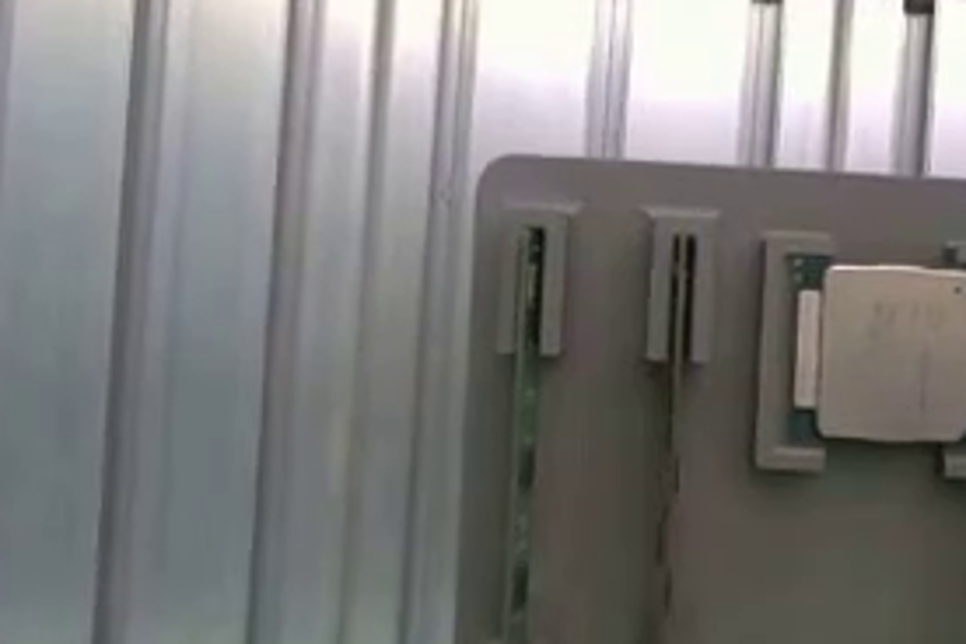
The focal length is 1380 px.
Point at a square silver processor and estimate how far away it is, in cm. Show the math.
Pixel: (890, 320)
Edge pixels: (896, 267), (896, 442)
Apparent size = 442 - 267 = 175 px
Real size ≈ 4.3 cm
Distance = focal length * real size / apparent size = 1380 * 4.3 / 175 = 33.9 cm
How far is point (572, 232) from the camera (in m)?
0.350
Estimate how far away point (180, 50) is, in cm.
35.5
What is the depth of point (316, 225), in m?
0.356
